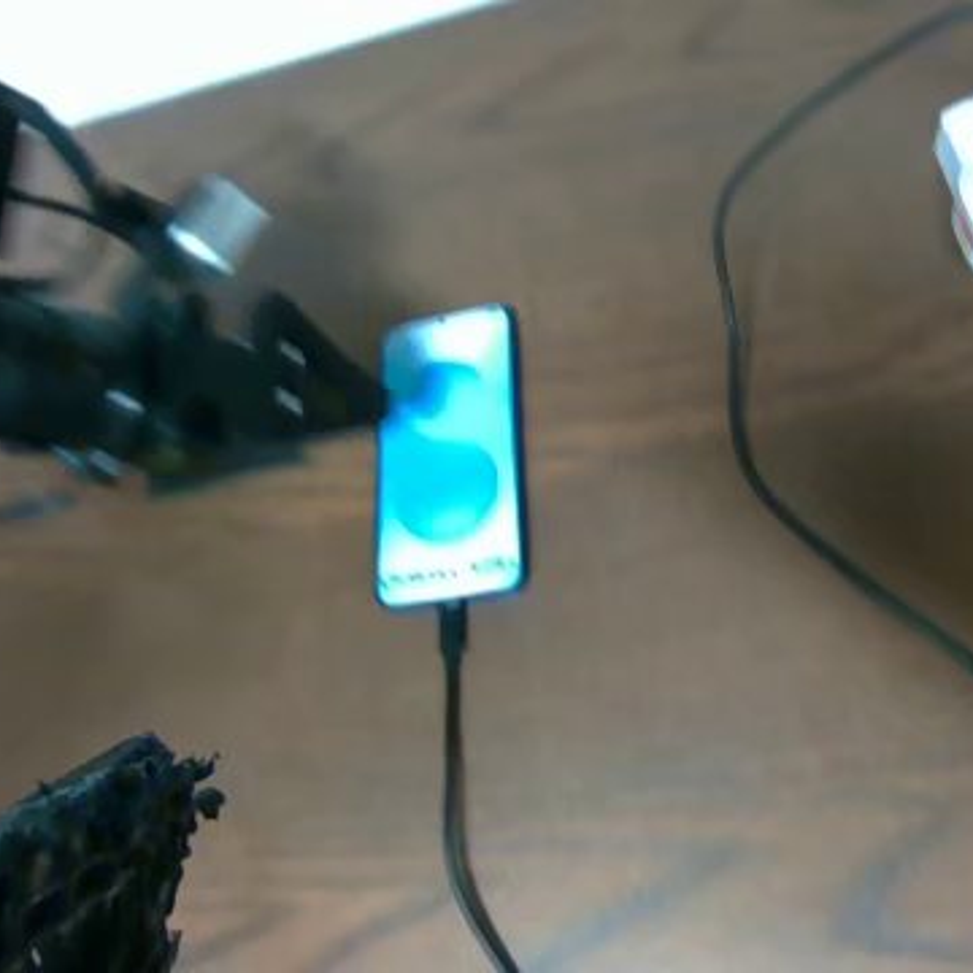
| object width the phone at pixel (452, 498) | 3 inches |
